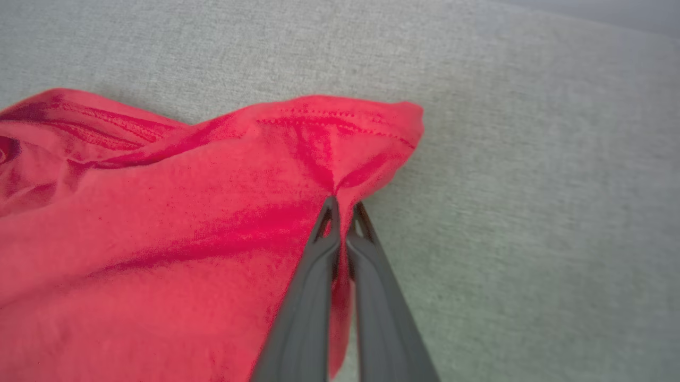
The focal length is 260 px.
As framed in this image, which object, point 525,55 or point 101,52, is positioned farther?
point 101,52

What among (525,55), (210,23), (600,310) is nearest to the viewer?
(600,310)

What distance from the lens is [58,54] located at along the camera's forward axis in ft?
0.584

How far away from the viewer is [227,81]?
15.7cm

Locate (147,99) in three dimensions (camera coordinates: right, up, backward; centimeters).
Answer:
(-12.2, 5.7, -16.3)

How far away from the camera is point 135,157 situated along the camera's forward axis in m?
0.147

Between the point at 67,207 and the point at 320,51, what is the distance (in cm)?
17.4

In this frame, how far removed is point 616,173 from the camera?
121 millimetres

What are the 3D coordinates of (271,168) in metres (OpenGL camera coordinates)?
(-0.033, 0.009, -0.126)

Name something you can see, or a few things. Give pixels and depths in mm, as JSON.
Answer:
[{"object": "garment", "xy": [159, 223], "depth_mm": 138}]

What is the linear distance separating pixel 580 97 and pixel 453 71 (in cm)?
6.7

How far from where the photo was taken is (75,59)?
17.5cm

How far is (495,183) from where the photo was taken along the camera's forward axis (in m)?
0.129

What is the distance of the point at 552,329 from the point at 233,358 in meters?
0.154

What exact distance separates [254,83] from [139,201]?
0.306ft

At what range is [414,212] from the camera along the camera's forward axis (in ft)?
0.434

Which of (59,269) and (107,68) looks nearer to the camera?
(59,269)

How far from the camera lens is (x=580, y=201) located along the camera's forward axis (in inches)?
4.81
